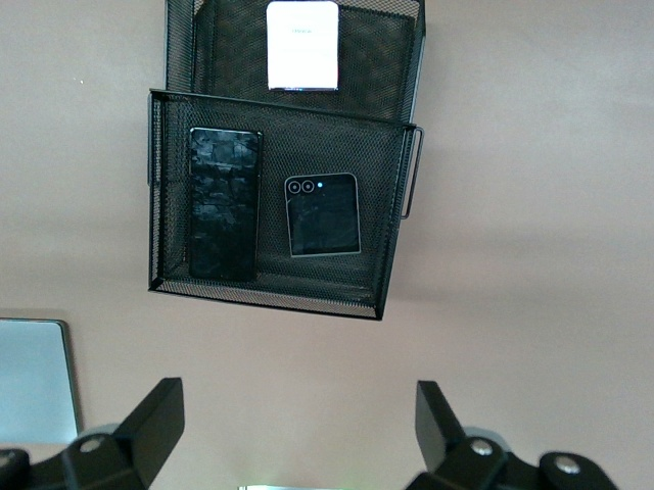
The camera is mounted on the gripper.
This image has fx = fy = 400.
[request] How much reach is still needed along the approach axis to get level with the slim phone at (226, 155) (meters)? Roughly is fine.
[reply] 0.24 meters
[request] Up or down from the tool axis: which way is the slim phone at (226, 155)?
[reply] up
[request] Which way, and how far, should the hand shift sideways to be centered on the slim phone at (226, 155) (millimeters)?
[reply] 88 millimeters left
